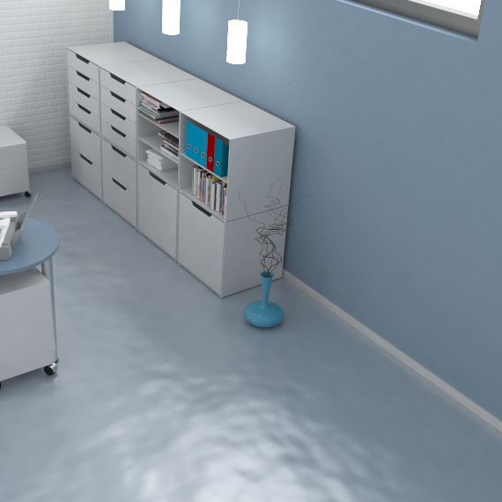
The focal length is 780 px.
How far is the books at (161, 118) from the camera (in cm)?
560.1
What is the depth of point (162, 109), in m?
5.549
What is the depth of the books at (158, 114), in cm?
559.0
